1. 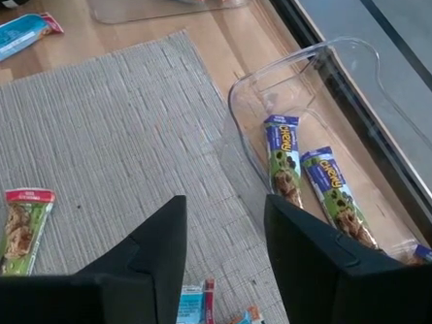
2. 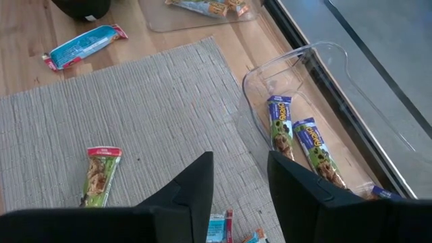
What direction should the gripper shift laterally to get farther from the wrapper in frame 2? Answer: left
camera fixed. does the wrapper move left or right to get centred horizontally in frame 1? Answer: left
